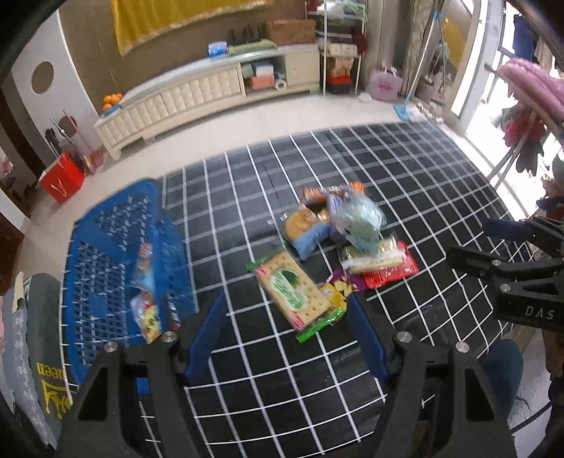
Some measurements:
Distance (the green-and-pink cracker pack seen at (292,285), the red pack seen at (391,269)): 0.15 metres.
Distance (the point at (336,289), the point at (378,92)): 1.74 metres.
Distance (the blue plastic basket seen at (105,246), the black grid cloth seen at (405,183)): 0.57 metres.
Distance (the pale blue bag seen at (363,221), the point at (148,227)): 0.38 metres.
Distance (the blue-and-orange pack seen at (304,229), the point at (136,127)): 1.59 metres.
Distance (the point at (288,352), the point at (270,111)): 1.47 metres.
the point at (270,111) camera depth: 1.31 metres.
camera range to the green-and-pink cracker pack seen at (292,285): 0.28 metres.
